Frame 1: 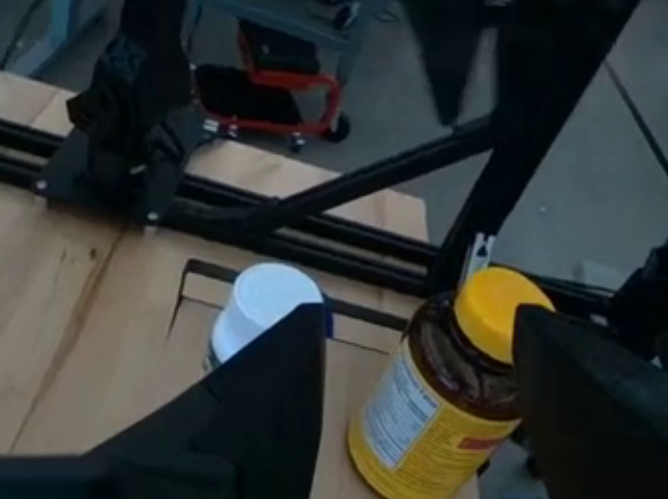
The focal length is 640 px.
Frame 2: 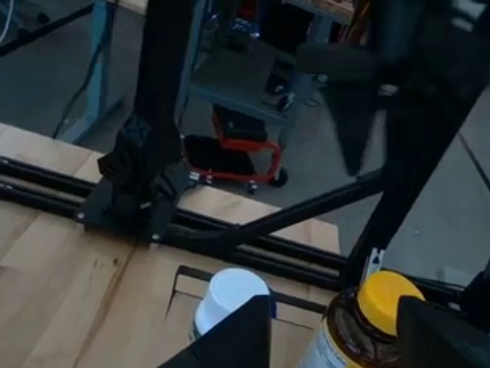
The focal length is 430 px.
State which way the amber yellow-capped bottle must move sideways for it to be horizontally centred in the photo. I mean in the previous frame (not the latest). Left.
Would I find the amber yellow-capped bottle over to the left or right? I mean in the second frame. Right.
